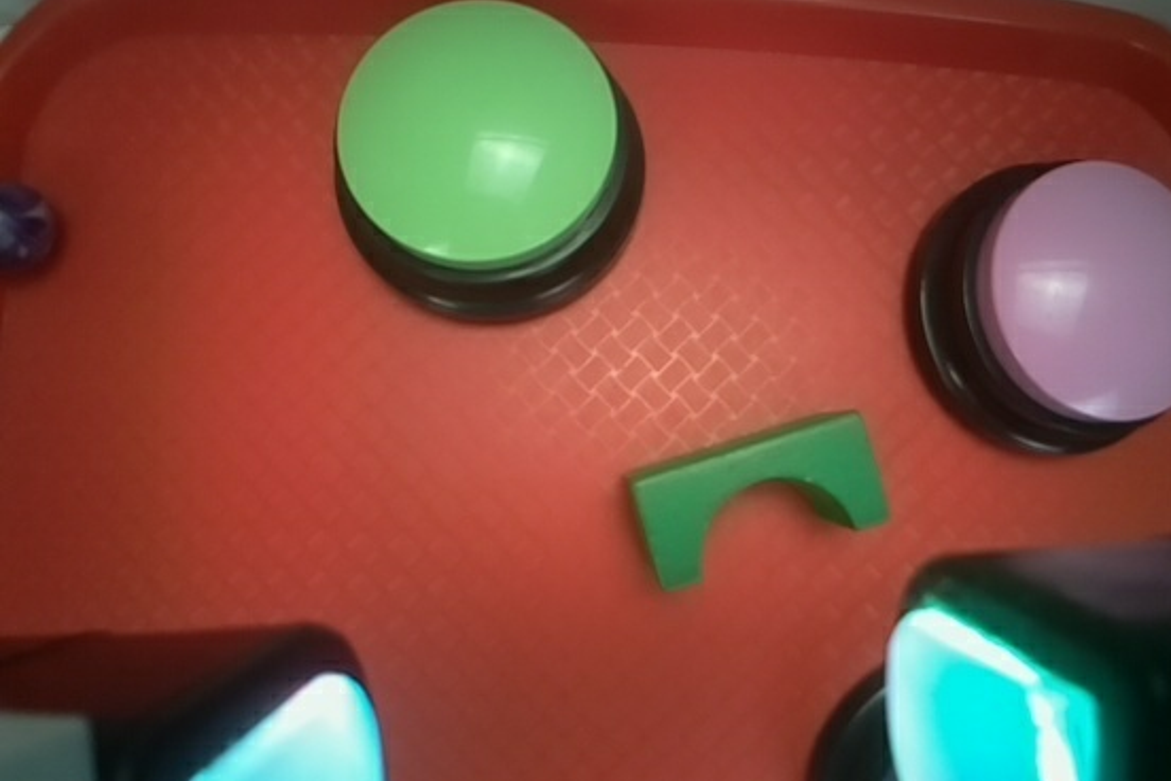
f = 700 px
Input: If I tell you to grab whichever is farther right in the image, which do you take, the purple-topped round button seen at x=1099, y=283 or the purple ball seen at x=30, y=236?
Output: The purple-topped round button.
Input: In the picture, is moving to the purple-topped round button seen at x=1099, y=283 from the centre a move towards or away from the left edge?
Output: Away from.
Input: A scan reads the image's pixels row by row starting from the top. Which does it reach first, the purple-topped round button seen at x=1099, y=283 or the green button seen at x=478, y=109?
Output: The green button.
